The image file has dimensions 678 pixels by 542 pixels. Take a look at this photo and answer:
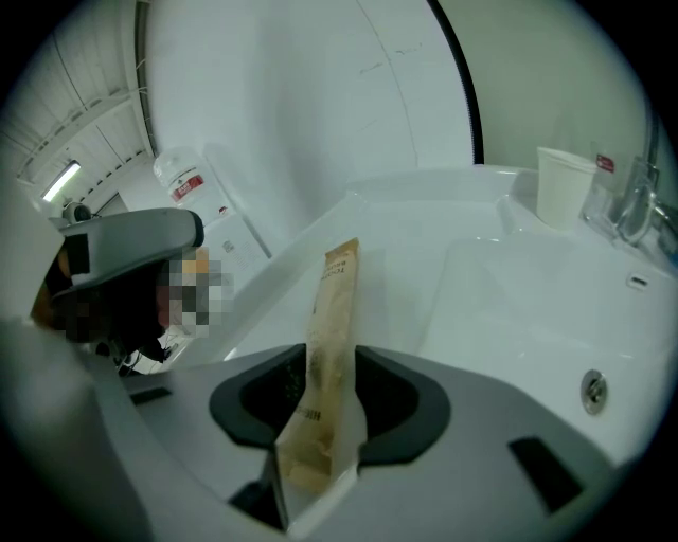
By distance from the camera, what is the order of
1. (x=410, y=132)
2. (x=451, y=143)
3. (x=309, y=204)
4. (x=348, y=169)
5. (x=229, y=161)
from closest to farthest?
(x=451, y=143) → (x=410, y=132) → (x=348, y=169) → (x=309, y=204) → (x=229, y=161)

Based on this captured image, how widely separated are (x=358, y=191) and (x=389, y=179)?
71 mm

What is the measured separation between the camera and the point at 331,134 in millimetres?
280

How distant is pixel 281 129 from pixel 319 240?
35.0 centimetres

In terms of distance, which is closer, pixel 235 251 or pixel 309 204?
pixel 309 204

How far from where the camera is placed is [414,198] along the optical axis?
24.6cm

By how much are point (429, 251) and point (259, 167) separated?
59.4 centimetres

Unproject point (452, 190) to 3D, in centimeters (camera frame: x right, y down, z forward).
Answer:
(17.9, -12.2, 20.2)

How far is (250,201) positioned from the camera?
0.670 meters

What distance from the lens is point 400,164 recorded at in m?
0.252

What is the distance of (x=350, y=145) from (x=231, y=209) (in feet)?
2.662

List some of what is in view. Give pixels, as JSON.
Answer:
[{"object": "packet", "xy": [337, 301]}]

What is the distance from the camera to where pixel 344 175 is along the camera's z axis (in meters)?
0.334

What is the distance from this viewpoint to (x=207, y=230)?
68.8 cm

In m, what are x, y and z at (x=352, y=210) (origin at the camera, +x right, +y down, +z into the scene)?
(0.027, -0.108, 0.285)

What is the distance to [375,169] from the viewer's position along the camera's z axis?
28.7 centimetres

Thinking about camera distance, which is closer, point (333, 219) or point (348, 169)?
point (333, 219)

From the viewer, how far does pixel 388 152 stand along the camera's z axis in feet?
0.819
